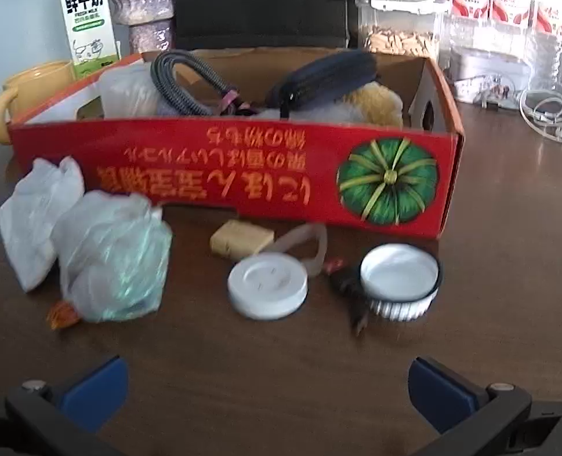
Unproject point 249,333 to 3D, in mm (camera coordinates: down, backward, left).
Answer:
(51, -204, 15)

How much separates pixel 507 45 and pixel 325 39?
10.53 inches

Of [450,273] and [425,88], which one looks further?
[425,88]

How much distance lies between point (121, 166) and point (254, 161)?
0.098 m

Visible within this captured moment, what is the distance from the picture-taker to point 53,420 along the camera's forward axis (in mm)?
67

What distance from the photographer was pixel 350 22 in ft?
1.764

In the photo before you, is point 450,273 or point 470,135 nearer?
point 450,273

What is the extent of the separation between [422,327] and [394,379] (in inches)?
1.46

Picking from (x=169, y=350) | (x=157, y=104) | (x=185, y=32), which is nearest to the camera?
(x=169, y=350)

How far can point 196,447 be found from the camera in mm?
153

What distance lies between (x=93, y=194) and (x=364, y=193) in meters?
0.154

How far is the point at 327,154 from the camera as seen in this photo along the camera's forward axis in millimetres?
244

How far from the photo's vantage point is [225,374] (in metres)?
0.183

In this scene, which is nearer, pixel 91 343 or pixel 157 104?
pixel 91 343

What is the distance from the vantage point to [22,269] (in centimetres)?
23.7

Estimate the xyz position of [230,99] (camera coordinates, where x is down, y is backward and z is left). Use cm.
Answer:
(-11.3, -36.8, 4.4)

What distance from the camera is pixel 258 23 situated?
558mm

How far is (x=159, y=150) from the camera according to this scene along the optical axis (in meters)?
0.268

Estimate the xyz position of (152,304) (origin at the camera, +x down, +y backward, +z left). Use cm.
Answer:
(3.8, -21.0, 6.5)

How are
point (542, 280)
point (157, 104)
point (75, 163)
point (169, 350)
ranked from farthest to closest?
point (157, 104) > point (75, 163) > point (542, 280) > point (169, 350)

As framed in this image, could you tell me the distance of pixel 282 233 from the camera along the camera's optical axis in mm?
266

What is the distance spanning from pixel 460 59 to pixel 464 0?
0.366 ft

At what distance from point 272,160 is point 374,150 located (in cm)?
6.0
